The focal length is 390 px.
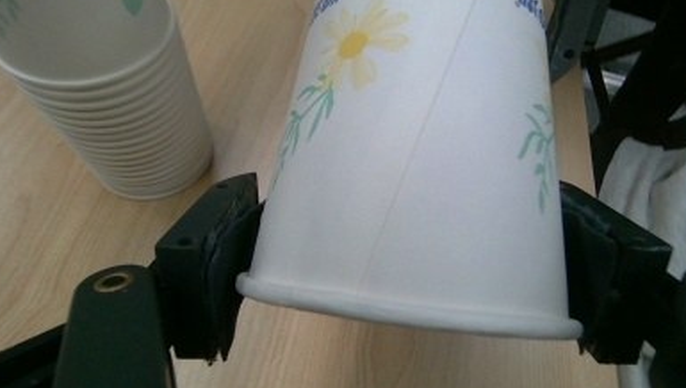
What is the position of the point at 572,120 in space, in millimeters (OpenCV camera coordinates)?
(182, -59, 301)

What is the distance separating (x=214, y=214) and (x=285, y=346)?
0.144 m

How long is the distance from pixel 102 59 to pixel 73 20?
16mm

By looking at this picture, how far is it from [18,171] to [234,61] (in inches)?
6.06

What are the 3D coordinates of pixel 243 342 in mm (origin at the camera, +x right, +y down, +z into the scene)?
(-51, 77, 199)

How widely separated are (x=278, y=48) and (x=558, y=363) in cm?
28.5

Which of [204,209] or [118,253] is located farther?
[118,253]

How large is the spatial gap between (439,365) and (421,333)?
0.018 m

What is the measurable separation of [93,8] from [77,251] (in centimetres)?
13.8

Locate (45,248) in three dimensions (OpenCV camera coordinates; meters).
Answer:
(-0.162, 0.030, 0.212)

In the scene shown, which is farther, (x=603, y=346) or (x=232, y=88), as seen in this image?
(x=232, y=88)

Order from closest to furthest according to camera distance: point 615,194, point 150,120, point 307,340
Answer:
point 150,120, point 307,340, point 615,194

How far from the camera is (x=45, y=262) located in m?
0.209

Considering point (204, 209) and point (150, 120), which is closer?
point (204, 209)

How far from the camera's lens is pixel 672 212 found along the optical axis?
0.822ft

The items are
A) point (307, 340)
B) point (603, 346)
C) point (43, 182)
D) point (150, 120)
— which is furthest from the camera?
point (43, 182)

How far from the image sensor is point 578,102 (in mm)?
311

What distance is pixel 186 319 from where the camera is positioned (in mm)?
72

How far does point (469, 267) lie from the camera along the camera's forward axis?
53mm

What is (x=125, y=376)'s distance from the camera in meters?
0.048

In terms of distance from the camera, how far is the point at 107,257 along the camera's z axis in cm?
21.3

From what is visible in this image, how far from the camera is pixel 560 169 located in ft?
0.908

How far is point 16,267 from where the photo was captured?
206 mm
